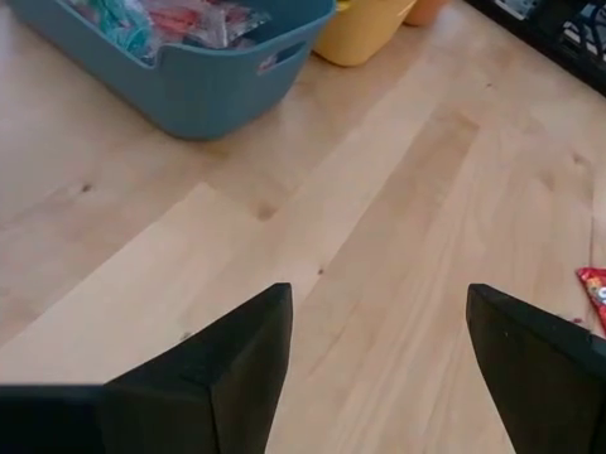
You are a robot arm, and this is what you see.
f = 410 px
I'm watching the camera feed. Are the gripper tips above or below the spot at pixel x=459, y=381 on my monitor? Above.
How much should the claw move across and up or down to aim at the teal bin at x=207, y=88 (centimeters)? Left: 8.8 cm / up: 5.2 cm.
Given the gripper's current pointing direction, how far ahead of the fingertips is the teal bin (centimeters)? 13.9 cm.
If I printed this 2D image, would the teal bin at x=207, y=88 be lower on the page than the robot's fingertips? No.
